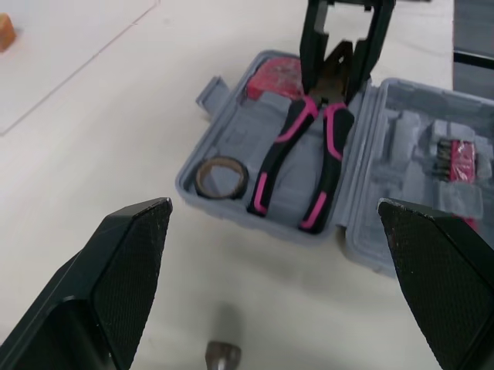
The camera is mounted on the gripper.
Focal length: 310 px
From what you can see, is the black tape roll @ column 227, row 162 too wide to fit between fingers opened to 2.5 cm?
Yes

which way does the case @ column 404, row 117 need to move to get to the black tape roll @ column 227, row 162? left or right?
Left

